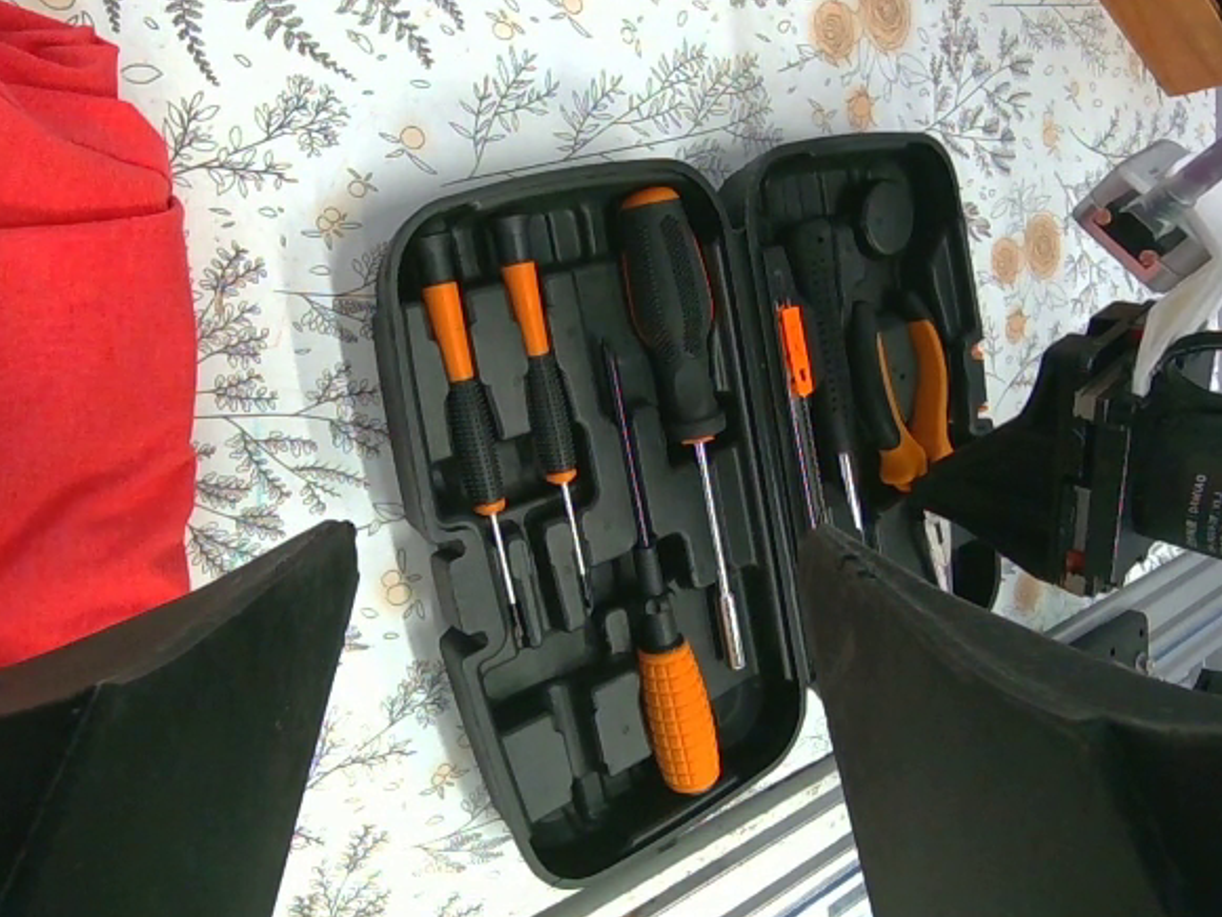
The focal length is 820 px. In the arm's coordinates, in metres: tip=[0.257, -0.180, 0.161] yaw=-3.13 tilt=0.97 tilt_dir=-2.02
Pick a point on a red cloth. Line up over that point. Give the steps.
Red cloth: pixel (53, 291)
Spot straight below the gripper: (338, 471)
Offset right in the picture ≈ -0.079 m
Offset up in the picture ≈ 0.051 m
Picture right, in the arm's axes = (cos(yaw), sin(yaw)) = (cos(-3.13), sin(-3.13)) = (-1.000, -0.012)
Picture up, in the arm's axes = (-sin(yaw), cos(yaw)) = (0.012, -1.000)
Move = offset right × picture right + offset up × picture up = -0.079 × (-1.000, -0.012) + 0.051 × (0.012, -1.000) = (0.080, -0.050) m
Target = tip + move = (0.257, -0.180) + (0.080, -0.050) = (0.337, -0.230) m
Distance to move = √(0.080² + (-0.050)²) = 0.094 m
Already lined up (within 0.02 m)? 0.094 ≥ 0.02, so no
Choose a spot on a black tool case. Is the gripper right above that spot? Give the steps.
Black tool case: pixel (554, 722)
Spot straight below the gripper: (338, 471)
Offset right in the picture ≈ 0.071 m
Offset up in the picture ≈ -0.093 m
Picture right, in the arm's axes = (cos(yaw), sin(yaw)) = (cos(-3.13), sin(-3.13)) = (-1.000, -0.012)
Picture up, in the arm's axes = (-sin(yaw), cos(yaw)) = (0.012, -1.000)
Move = offset right × picture right + offset up × picture up = 0.071 × (-1.000, -0.012) + (-0.093) × (0.012, -1.000) = (-0.072, 0.092) m
Target = tip + move = (0.257, -0.180) + (-0.072, 0.092) = (0.185, -0.088) m
Distance to move = √((-0.072)² + 0.092²) = 0.117 m
Lined up (within 0.02 m)? 0.117 ≥ 0.02, so no
